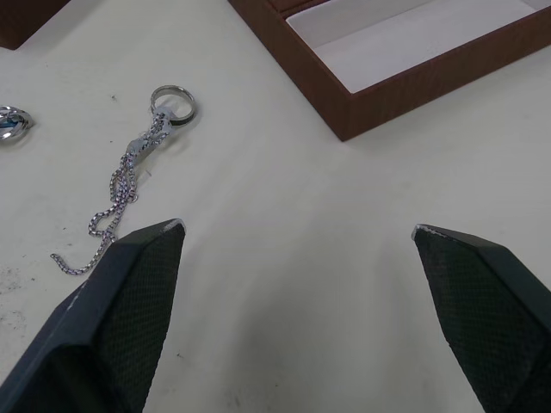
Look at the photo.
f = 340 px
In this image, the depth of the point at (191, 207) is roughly 5.8 inches.
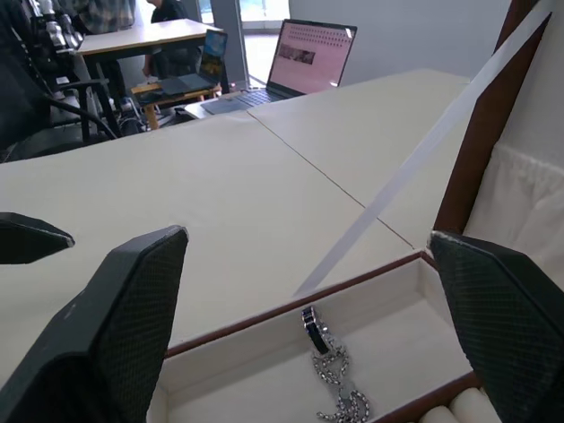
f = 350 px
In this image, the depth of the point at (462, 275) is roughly 3.4 inches.
